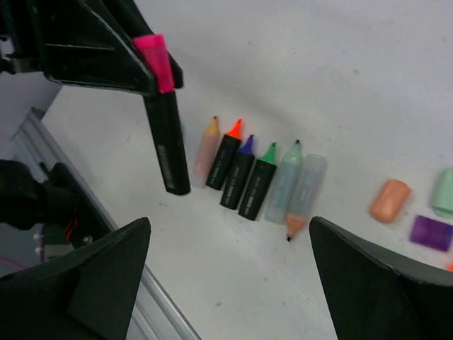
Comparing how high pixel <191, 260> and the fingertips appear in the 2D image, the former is lower.
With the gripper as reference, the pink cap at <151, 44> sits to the left.
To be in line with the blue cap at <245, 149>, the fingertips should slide 1.9 cm right.
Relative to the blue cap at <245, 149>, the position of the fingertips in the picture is lower.
